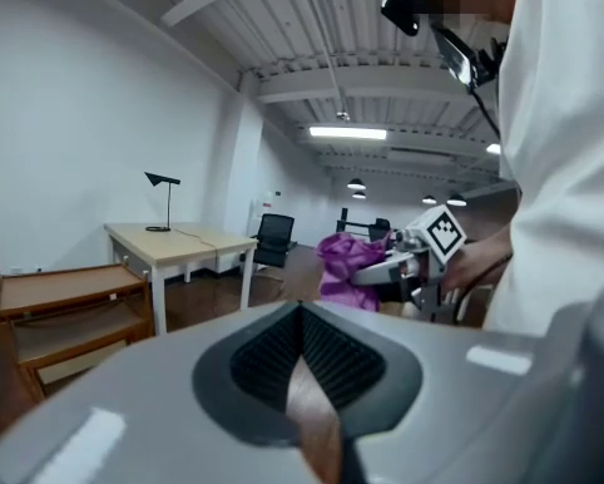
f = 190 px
Between the surface at column 313, row 230 and the surface at column 401, row 134, what's closest to the camera?
the surface at column 401, row 134

Find the distance between the surface at column 228, row 156 and the camera. No need to be exact.
approx. 2.0 meters

Give me the depth of the surface at column 226, row 43. No need to be exact.
approx. 1.4 meters

Distance of the surface at column 263, row 238 from the lens? No need to be exact.
approx. 2.5 meters

From where this photo was taken, how far away is the surface at column 127, row 182? No need to be exact.
approx. 1.2 meters

How far is the surface at column 144, row 159 from me, looking through this camera? No need to be exact.
approx. 1.3 meters

